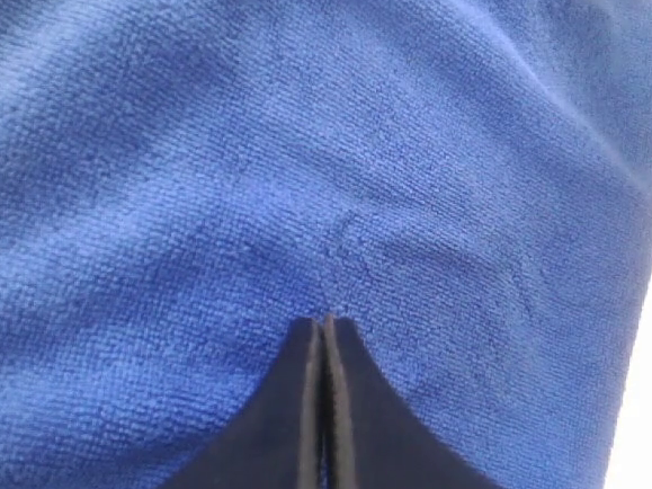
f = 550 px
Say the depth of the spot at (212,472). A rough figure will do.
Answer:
7cm.
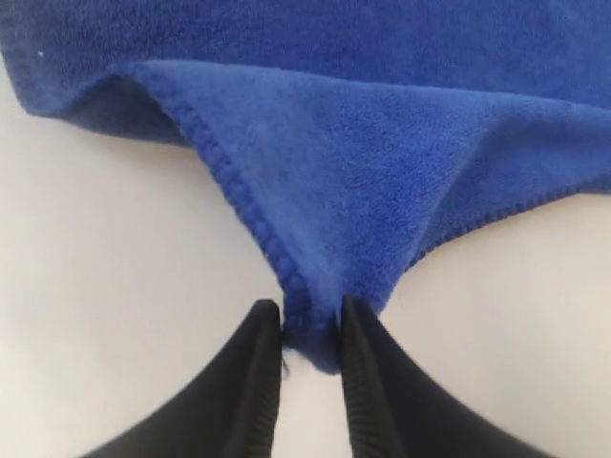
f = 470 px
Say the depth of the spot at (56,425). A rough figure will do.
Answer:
14cm.
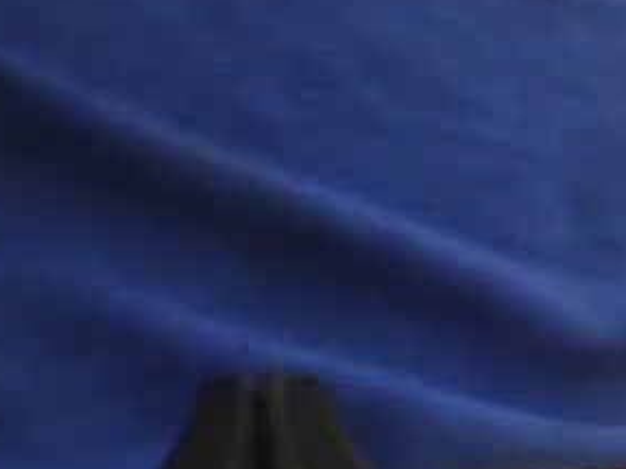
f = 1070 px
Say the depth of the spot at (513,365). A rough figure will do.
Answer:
31cm.
